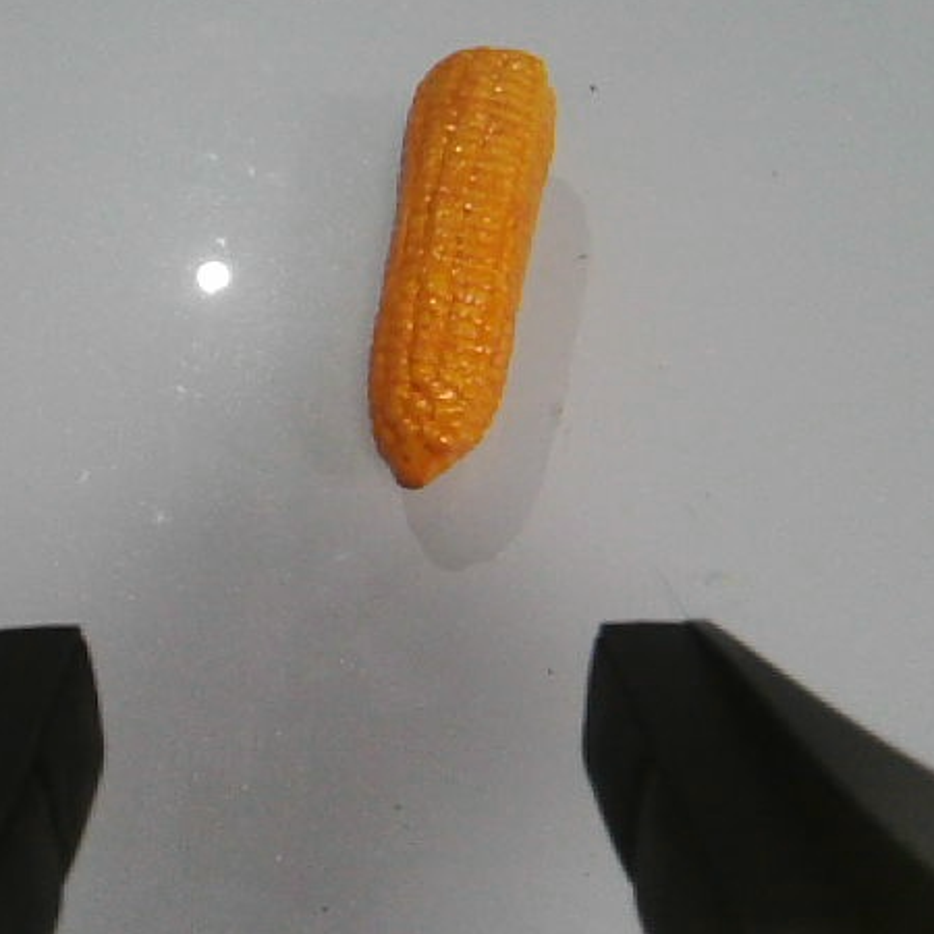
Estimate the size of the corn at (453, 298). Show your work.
Physical size ≈ 13.0 cm
Edge pixels: (424, 485), (493, 48)
Size in the image = √((493 − 424)² + (485 − 48)²) = 442 px
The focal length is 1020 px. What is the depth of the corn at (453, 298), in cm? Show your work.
Distance = focal length × physical size / size in the image = 1020 × 13.0 / 442 = 30.0 cm
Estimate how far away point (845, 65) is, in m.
0.336
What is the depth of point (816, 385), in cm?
29.6
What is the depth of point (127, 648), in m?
0.290
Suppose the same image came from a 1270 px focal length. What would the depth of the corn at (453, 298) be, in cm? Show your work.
Distance = focal length × physical size / size in the image = 1270 × 13.0 / 442 = 37.4 cm
